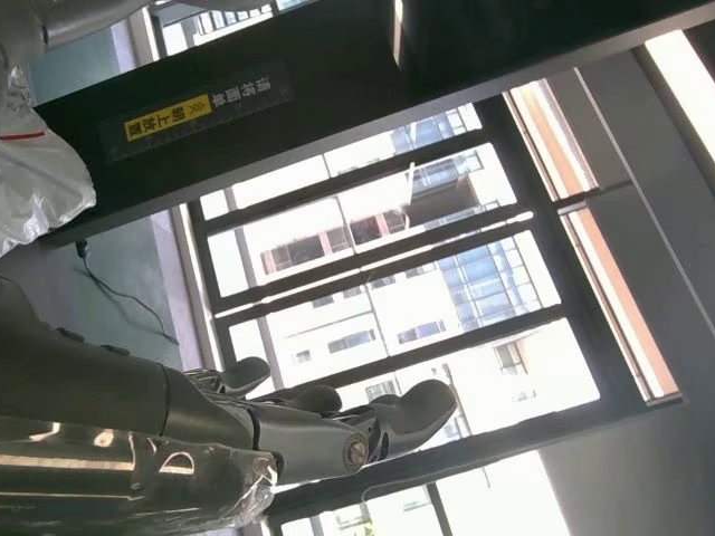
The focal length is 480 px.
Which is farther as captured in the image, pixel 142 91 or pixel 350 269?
pixel 350 269

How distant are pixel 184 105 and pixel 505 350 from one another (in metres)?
2.341

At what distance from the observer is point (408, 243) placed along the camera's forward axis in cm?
270.6

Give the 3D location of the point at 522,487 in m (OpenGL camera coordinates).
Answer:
(0.809, -1.086, -2.414)

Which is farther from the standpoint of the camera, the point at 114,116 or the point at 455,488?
the point at 455,488

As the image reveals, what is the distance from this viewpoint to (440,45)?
43.1 centimetres

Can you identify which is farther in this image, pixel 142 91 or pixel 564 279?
pixel 564 279

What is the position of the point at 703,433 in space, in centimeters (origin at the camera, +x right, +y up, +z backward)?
(157.0, -75.8, -228.6)

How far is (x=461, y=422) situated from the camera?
2.492 m

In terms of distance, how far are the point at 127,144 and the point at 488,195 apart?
2.464 m

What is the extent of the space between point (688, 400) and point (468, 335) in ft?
3.330

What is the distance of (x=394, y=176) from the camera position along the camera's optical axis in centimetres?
280.0

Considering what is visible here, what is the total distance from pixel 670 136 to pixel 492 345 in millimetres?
1279

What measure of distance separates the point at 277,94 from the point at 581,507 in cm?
259.2

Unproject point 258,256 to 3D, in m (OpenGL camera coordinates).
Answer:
(-0.587, 0.069, -2.804)

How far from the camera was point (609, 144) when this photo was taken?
2.510 m

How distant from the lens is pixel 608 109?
2.414 m

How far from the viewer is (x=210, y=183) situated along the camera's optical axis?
439 mm

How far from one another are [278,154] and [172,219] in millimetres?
2441

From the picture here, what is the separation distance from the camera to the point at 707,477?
7.437 ft

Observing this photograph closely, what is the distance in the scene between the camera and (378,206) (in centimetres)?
278.4
